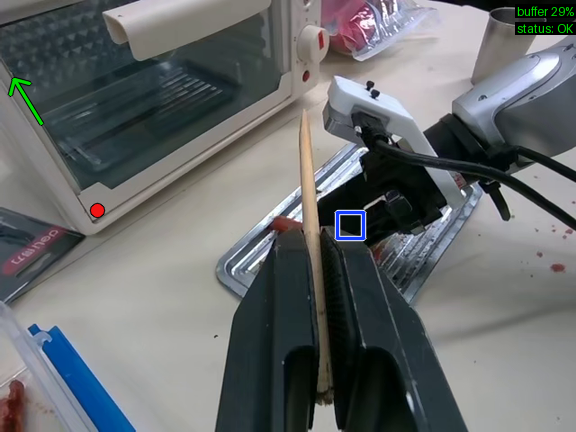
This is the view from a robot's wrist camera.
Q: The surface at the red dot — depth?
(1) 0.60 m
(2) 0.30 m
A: (2)
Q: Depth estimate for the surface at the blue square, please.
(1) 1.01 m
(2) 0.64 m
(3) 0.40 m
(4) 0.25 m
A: (4)
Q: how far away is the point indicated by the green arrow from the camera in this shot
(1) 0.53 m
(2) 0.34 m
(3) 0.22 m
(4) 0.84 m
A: (3)
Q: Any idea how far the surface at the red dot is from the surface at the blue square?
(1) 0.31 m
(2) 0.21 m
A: (2)
